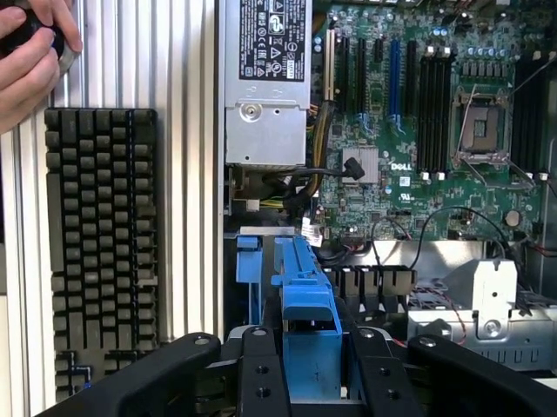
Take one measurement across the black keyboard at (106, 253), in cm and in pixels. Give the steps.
Real span ≈ 12.0 cm
Edges: (50, 254), (156, 253)
Span in pixels = √((156 − 50)² + (254 − 253)²) = 106 px
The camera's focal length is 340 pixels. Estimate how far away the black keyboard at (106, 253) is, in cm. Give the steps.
Depth = focal length × real span ÷ span in pixels = 340 × 12.0 ÷ 106 = 38.5 cm
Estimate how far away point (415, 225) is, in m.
0.44
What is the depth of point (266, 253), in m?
0.30
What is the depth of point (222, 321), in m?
0.28
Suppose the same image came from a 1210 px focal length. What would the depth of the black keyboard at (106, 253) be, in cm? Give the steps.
Depth = focal length × real span ÷ span in pixels = 1210 × 12.0 ÷ 106 = 137.0 cm
